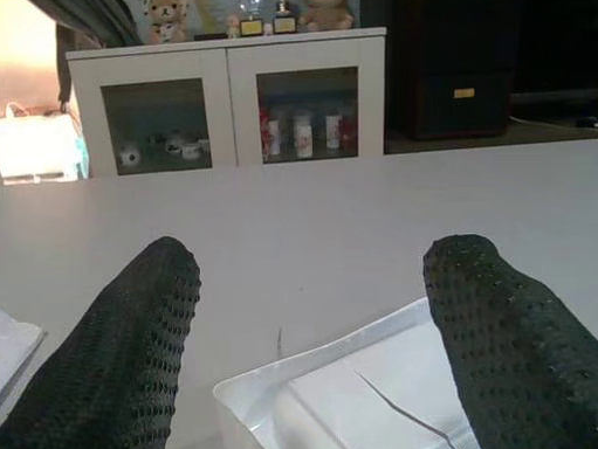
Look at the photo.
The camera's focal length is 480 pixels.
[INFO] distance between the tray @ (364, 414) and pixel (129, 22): 119.7 centimetres.
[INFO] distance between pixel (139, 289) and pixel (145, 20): 121.8 centimetres.
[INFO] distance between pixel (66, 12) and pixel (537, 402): 128.9 centimetres.
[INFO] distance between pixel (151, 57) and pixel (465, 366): 98.4 centimetres.
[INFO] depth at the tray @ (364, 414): 18.4 centimetres.
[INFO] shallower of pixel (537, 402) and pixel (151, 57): Pixel (537, 402).
